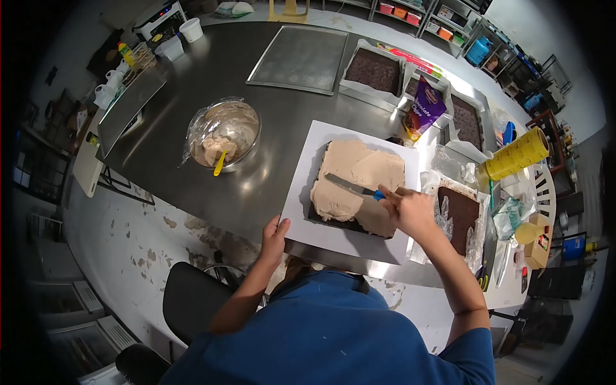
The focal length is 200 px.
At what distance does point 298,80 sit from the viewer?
636 millimetres

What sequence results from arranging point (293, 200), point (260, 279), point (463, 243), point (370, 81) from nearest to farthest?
point (260, 279) → point (293, 200) → point (463, 243) → point (370, 81)

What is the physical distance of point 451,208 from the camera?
1.711ft

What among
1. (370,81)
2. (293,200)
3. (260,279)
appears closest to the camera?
(260,279)

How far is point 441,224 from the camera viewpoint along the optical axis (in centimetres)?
49.3

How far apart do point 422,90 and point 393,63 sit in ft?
1.022

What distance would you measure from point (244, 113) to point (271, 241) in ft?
1.245

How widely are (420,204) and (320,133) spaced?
0.962 ft

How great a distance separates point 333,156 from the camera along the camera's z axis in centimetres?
43.1

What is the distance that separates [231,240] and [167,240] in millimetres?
605

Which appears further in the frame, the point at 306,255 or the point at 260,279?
the point at 306,255

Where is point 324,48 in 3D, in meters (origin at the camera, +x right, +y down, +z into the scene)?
(0.043, -0.622, 0.679)

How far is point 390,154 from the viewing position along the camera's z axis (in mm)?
435

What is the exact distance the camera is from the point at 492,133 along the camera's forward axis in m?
0.629

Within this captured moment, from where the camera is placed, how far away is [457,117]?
2.014 ft

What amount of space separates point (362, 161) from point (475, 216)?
0.488m

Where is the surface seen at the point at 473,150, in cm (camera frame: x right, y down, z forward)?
(58.5, -15.6, 53.3)

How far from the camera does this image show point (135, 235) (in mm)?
1184

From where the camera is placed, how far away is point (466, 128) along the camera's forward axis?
0.600 metres

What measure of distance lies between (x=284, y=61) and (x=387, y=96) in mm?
433

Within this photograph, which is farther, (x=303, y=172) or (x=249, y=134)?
(x=249, y=134)

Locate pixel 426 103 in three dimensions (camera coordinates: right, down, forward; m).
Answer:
(0.324, -0.260, 0.459)
